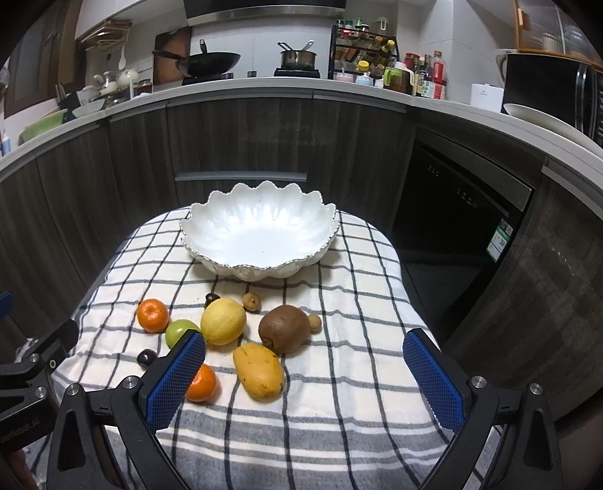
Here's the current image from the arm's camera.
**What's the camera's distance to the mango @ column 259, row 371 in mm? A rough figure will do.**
219 millimeters

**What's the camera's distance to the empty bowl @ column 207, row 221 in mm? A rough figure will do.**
456 millimeters

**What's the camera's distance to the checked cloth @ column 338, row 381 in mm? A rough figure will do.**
246 millimeters

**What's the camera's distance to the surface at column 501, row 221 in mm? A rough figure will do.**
361 millimeters

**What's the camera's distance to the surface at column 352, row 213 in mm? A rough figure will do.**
1026 millimeters

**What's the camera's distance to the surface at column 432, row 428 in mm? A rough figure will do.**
185 millimeters

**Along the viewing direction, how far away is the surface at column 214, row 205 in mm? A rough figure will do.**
479 millimeters

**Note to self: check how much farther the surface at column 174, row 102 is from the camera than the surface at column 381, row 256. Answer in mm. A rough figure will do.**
294 millimeters

